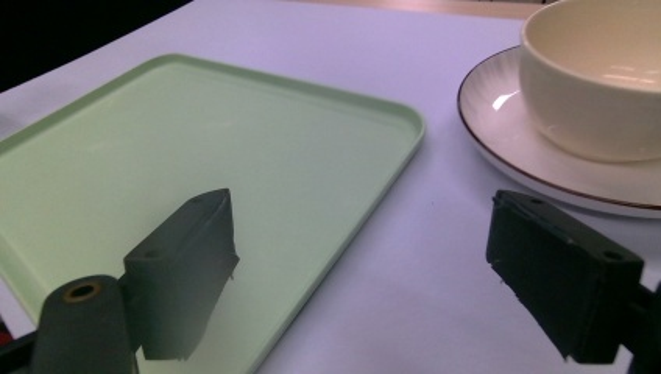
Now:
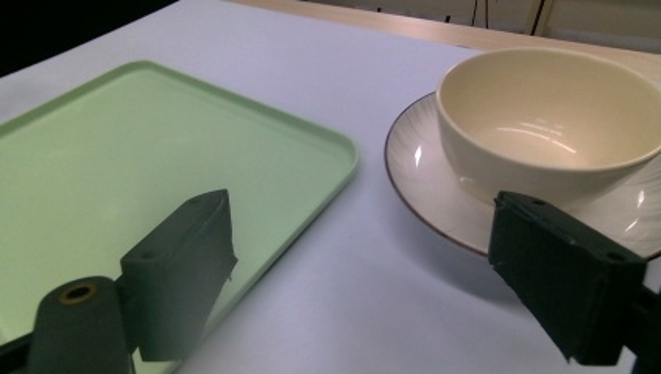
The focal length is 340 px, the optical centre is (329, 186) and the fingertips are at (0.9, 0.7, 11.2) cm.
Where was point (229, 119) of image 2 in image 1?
[274, 101]
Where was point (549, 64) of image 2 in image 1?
[638, 5]
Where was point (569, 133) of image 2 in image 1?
out of view
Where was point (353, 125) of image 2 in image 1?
[409, 98]
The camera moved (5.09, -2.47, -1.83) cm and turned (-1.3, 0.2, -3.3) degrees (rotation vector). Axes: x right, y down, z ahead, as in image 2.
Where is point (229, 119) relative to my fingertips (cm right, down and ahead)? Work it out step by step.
In image 1: (274, 101)
Lens distortion: small
Corrected for the turn = (274, 101) rotated by (1.3, -0.2, 3.3) degrees = (278, 90)
Parallax in x = 278 − 229 = 49 px
Pixels from centre = 278 − 329 = -51 px
Depth = (focal length × move right − pixels from centre × move ahead) ÷ parallax = (340 × 5.09 − (-51) × (-1.83)) ÷ 49 = (1730.6 − 93.33) ÷ 49 = 1637.27 ÷ 49 = 33.4 cm
Right of the camera = (x − centre x) × depth ÷ focal length = (229 − 329) × 33.4 ÷ 340 = -9.8 cm
Down from the camera = (y − centre y) × depth ÷ focal length = (119 − 186) × 33.4 ÷ 340 = -6.6 cm
From the fingertips = (right, down, depth) − fingertips = (-9.8, -6.6, 33.4) − (0.9, 0.7, 11.2) = (-10.7, -7.3, 22.2) cm
If I closed now, would that point be between the fingertips? no
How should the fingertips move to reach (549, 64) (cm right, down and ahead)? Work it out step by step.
In image 1: (638, 5)
Lens distortion: small
Corrected for the turn = (638, 5) rotated by (1.3, -0.2, 3.3) degrees = (650, 14)
Parallax in x = 650 − 549 = 101 px
Pixels from centre = 650 − 329 = 321 px
Depth = (focal length × move right − pixels from centre × move ahead) ÷ parallax = (340 × 5.09 − 321 × (-1.83)) ÷ 101 = (1730.6 − (-587.43)) ÷ 101 = 2318.03 ÷ 101 = 23.0 cm
Right of the camera = (x − centre x) × depth ÷ focal length = (549 − 329) × 23.0 ÷ 340 = 14.9 cm
Down from the camera = (y − centre y) × depth ÷ focal length = (64 − 186) × 23.0 ÷ 340 = -8.3 cm
From the fingertips = (right, down, depth) − fingertips = (14.9, -8.3, 23.0) − (0.9, 0.7, 11.2) = (14.0, -9.0, 11.8) cm
If I closed now, would that point be between the fingertips? no
